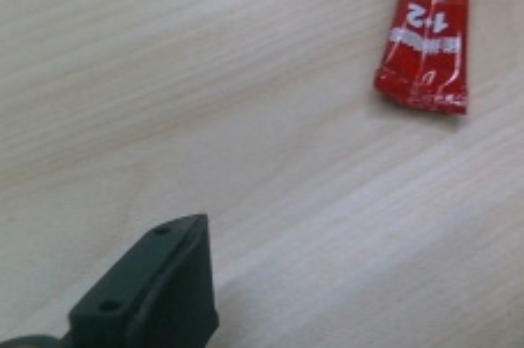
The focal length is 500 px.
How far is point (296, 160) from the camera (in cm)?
13.6
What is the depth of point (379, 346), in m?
0.12
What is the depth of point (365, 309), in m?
0.12
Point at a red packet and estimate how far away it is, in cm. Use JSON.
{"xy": [421, 74], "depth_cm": 14.1}
